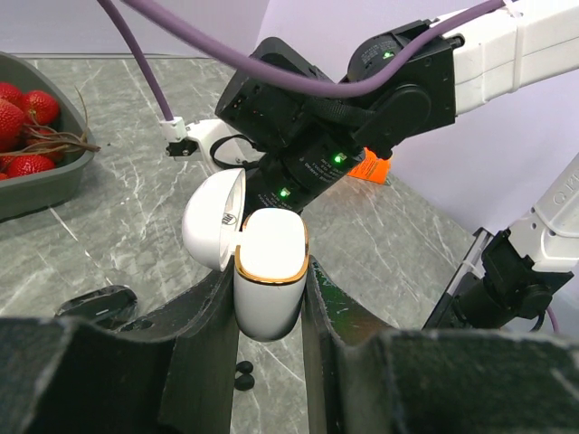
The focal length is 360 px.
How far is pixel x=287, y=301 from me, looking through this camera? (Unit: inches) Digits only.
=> 4.5
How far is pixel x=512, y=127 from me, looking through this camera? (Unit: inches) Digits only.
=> 25.3
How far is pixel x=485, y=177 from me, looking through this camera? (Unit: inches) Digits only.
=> 27.5
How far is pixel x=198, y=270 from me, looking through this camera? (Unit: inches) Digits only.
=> 15.7
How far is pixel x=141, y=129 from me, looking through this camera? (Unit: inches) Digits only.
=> 21.4
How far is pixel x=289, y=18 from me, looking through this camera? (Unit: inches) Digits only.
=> 33.4
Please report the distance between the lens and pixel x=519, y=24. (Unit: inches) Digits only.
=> 8.7
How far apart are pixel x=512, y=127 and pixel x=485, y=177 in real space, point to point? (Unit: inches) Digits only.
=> 4.1
